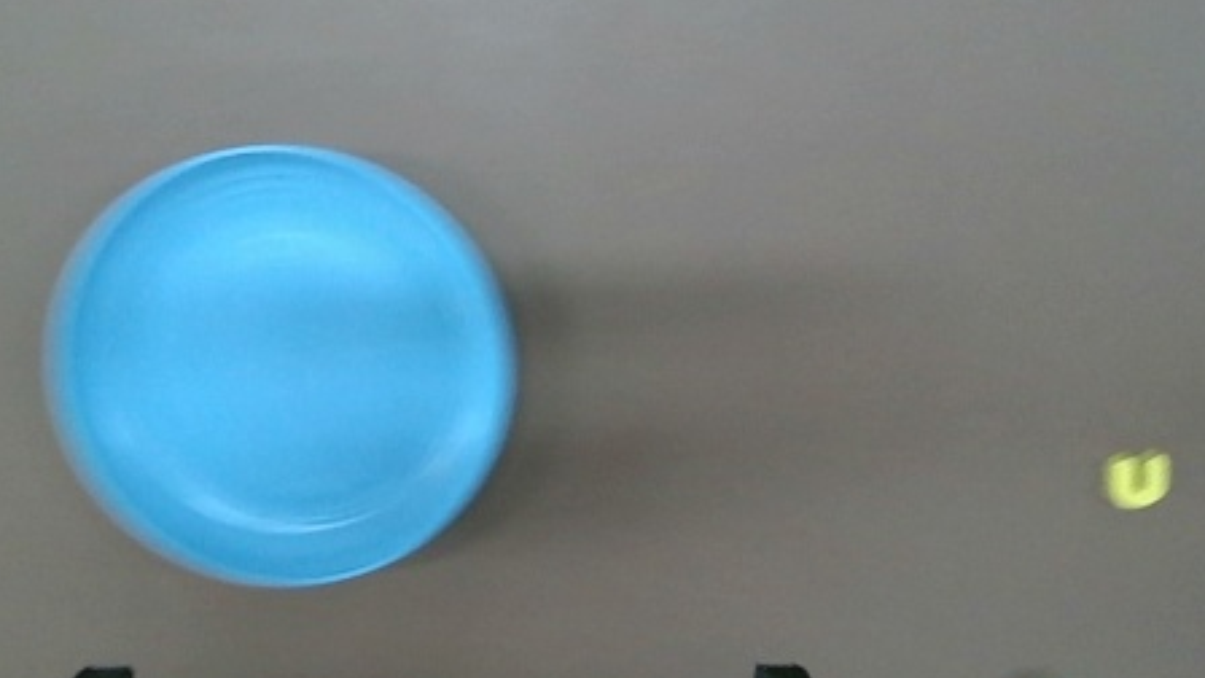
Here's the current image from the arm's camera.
<question>0.1 m of clearance, enough for the blue plate? (yes/no)</question>
<answer>No</answer>
